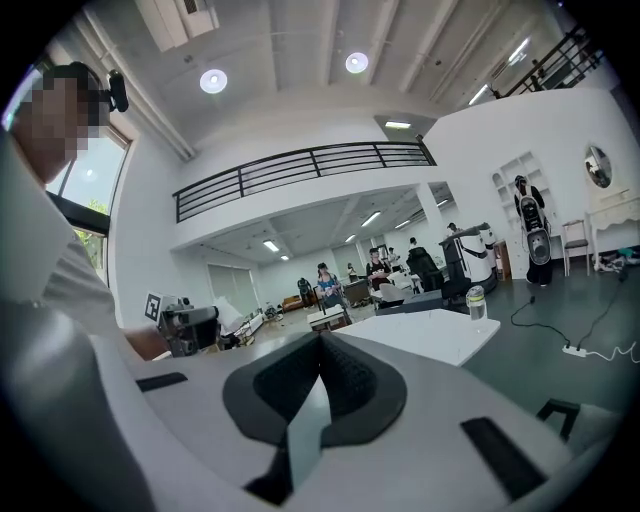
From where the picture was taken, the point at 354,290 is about 507.4 cm away.
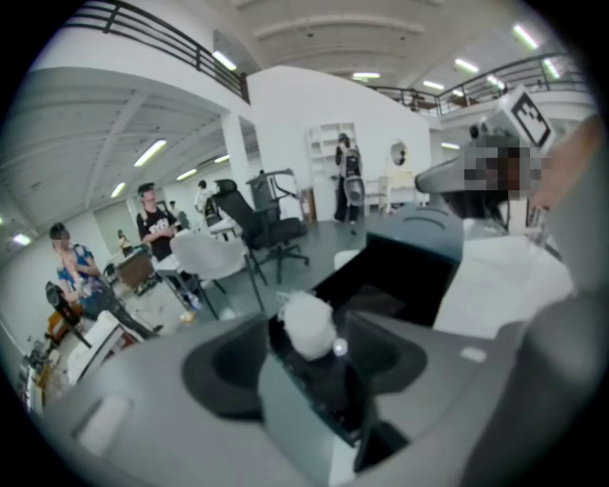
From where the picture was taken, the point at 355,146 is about 191.2 cm away.
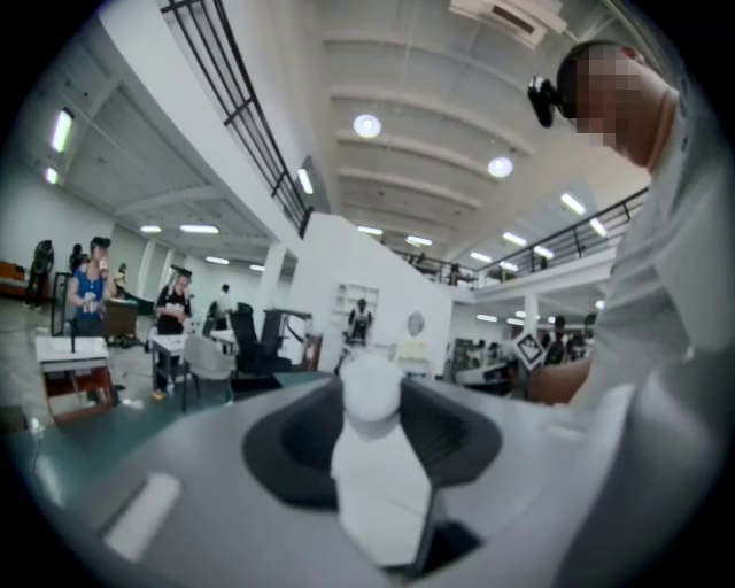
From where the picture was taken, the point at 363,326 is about 289.4 cm away.
